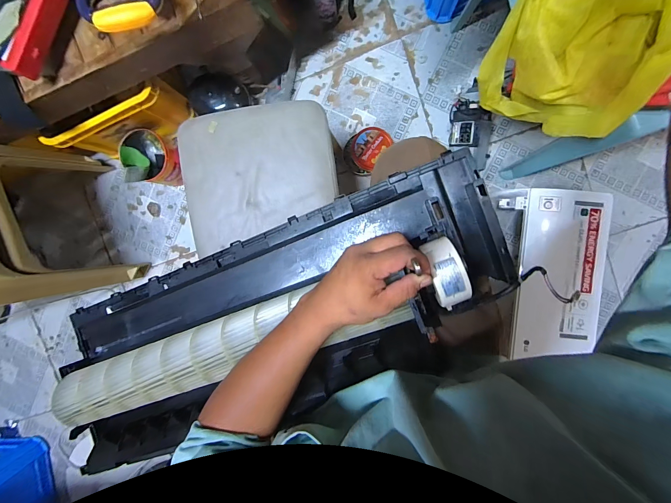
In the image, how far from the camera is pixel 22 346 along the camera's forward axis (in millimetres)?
1218

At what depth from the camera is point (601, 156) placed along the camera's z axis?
956 millimetres

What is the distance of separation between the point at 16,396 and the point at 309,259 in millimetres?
1606

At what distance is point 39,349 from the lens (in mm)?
1213

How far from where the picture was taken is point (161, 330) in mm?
589

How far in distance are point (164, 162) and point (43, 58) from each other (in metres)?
0.357

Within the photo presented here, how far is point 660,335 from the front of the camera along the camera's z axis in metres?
0.212

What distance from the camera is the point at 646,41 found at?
0.466 metres

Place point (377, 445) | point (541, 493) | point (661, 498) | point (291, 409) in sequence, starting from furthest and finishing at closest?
point (291, 409)
point (377, 445)
point (541, 493)
point (661, 498)

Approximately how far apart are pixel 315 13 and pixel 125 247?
101.9 centimetres

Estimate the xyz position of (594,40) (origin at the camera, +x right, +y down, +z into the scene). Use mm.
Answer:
(409, -333, 482)

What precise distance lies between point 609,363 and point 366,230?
0.330 m

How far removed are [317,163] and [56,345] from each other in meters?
1.350

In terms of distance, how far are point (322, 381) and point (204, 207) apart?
0.391m

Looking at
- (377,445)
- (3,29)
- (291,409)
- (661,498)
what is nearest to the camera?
(661,498)

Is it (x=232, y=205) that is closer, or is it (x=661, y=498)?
(x=661, y=498)

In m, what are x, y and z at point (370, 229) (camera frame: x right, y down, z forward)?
(0.057, -0.035, 0.492)

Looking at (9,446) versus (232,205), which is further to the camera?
(9,446)

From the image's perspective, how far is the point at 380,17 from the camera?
0.948 meters

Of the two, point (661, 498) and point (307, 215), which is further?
point (307, 215)

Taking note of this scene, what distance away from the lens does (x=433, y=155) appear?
0.477 m

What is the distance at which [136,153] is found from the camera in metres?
0.954

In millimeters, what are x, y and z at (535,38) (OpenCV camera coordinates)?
(326, -346, 497)
